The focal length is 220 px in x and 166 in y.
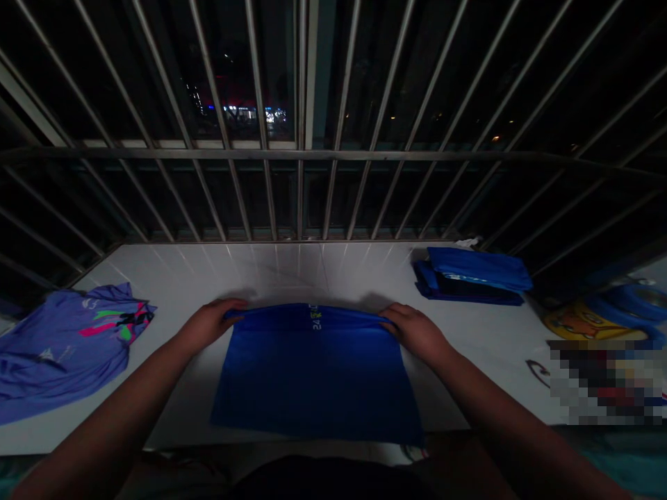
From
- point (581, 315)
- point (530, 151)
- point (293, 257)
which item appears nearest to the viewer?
point (581, 315)

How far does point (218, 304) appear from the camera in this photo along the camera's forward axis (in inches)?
17.17

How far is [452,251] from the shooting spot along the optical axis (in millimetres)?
733

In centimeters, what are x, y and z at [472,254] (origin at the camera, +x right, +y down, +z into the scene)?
(42.5, 1.5, 73.9)

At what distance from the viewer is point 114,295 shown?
1.830 ft

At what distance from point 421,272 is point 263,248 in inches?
24.12

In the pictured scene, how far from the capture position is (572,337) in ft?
2.064

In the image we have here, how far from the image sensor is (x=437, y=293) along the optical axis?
68.9cm

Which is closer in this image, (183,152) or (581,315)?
(183,152)

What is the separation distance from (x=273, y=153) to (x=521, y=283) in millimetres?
835

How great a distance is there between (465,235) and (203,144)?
42.41 inches

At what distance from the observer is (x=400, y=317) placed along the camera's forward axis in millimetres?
470

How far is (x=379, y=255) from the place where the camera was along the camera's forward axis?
1009mm

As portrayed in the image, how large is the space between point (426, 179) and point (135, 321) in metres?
1.000

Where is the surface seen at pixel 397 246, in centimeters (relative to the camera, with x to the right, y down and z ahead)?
(27.0, -2.3, 99.2)

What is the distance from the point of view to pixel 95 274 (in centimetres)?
68.5

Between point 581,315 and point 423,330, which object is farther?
point 581,315

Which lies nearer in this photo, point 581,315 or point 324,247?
point 581,315

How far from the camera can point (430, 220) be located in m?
0.892

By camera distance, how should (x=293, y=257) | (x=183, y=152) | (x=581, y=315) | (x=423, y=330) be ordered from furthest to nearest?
(x=293, y=257) → (x=581, y=315) → (x=183, y=152) → (x=423, y=330)

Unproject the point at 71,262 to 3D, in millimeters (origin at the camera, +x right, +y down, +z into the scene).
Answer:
(-842, 54, 587)

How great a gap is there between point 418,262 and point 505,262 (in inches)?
8.94

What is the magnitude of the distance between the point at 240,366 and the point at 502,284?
0.727m
